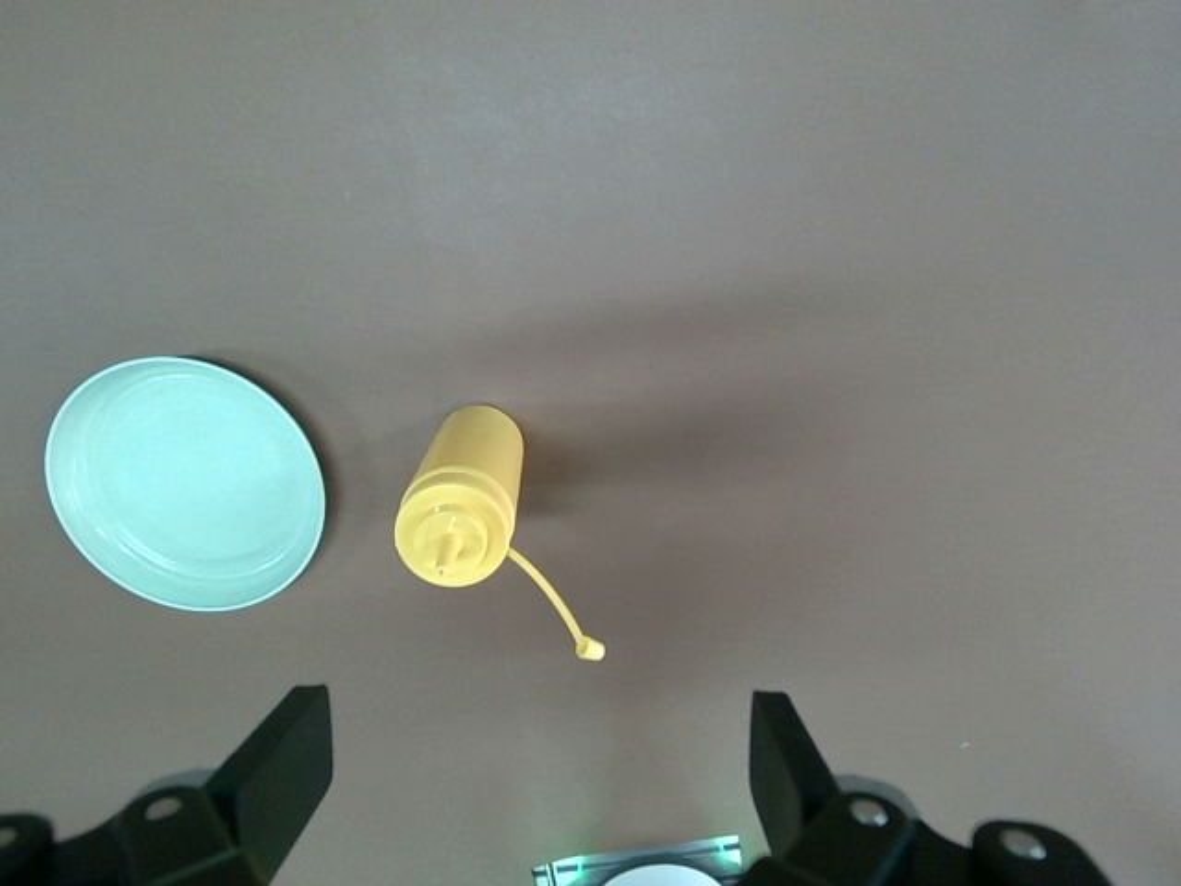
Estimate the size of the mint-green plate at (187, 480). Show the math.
Actual size ≈ 19.5 cm
Opposite edges: (48, 484), (322, 484)
Size in pixels = 322 - 48 = 274 px
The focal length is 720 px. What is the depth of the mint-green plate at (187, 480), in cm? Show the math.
Depth = focal length · actual size / size in pixels = 720 · 19.5 / 274 = 51.2 cm
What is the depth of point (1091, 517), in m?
0.569
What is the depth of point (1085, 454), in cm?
55.2
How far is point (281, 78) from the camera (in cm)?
45.5
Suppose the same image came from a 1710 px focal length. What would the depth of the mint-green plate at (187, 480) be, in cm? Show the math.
Depth = focal length · actual size / size in pixels = 1710 · 19.5 / 274 = 121.7 cm
